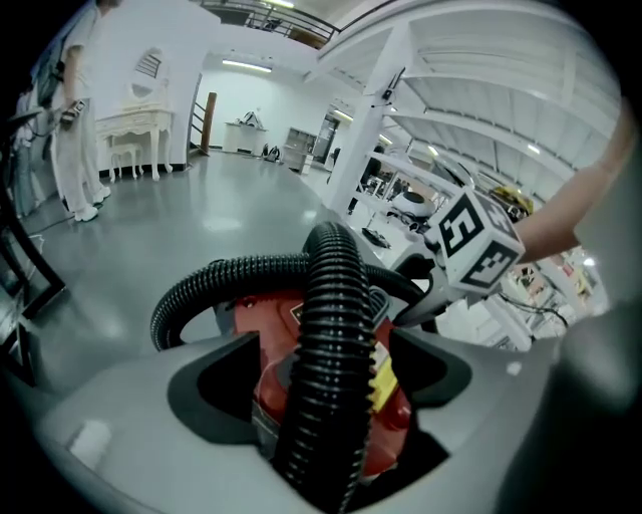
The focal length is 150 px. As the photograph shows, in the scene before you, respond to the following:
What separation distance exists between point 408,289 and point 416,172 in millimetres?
1114

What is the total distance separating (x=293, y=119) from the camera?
3504 millimetres

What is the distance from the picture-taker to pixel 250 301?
0.486 ft

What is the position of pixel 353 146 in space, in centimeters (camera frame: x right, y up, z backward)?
(27.9, 108.9, -127.4)

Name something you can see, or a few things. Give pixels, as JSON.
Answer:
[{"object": "black ribbed vacuum hose", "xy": [331, 301]}]

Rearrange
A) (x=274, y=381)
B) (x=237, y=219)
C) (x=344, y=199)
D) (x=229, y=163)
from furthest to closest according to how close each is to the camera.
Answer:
(x=229, y=163), (x=344, y=199), (x=237, y=219), (x=274, y=381)

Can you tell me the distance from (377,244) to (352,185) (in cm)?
72.5

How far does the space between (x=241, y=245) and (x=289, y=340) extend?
0.852m

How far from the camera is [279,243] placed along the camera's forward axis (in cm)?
96.7

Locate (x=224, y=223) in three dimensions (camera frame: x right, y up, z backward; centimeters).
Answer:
(-70.2, 23.6, -92.9)

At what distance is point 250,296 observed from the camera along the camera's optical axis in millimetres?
149

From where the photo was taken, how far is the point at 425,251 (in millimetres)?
208

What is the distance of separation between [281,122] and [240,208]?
4174mm

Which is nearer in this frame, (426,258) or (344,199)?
(426,258)

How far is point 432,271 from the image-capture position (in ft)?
0.596

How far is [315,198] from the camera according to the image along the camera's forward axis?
6.370ft

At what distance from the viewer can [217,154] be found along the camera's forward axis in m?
2.729

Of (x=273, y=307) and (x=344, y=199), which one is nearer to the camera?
(x=273, y=307)
